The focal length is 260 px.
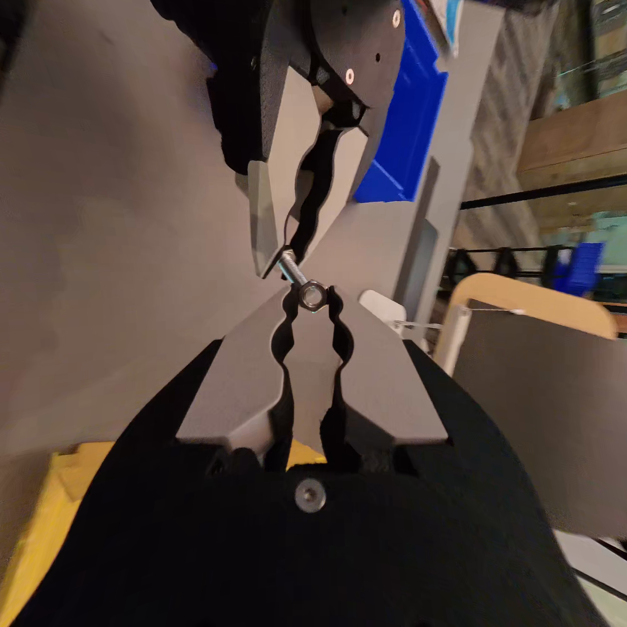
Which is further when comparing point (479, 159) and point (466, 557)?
point (479, 159)

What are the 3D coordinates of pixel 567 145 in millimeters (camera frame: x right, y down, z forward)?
(2373, -1571, 2459)

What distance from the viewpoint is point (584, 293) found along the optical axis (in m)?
1.55

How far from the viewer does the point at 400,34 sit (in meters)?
0.15

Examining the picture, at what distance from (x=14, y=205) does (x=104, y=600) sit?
31.3cm

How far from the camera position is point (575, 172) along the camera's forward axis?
98.72 inches

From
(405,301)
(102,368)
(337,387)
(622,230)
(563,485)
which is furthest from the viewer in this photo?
(622,230)

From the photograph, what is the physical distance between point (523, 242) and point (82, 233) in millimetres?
4322

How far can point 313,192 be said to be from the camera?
17.0 cm

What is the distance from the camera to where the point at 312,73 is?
0.13 m

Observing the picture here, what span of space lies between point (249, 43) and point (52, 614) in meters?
0.17

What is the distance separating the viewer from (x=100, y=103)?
9.61 inches

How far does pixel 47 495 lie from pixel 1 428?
7.6 centimetres

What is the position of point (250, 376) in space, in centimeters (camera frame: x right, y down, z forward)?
(-1.9, 1.9, 7.9)

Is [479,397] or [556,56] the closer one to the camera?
[479,397]

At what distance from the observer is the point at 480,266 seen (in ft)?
8.60

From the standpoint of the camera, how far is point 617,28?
3.24 m
